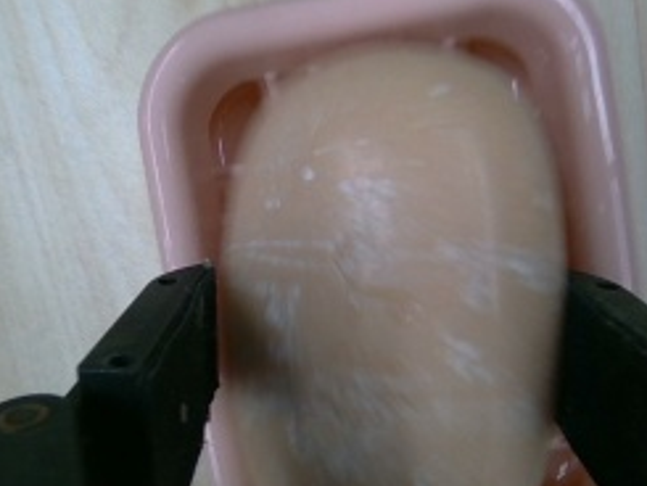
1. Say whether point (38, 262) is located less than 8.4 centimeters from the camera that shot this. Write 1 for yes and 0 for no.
0
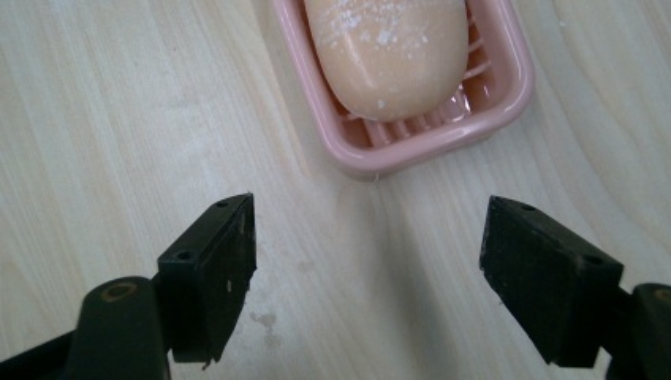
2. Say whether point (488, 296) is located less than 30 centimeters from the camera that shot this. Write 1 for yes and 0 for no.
1
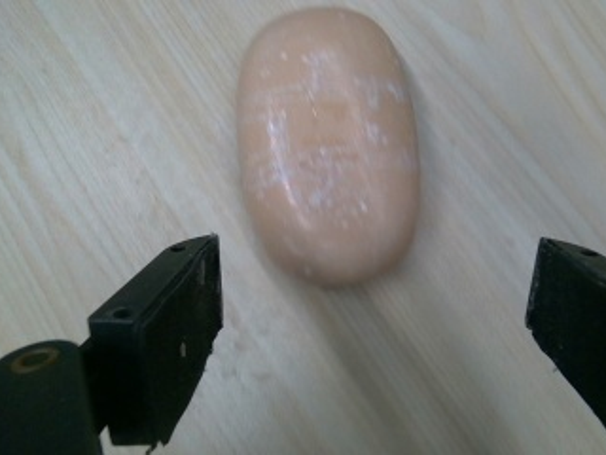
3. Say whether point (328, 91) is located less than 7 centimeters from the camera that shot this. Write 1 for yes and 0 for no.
0
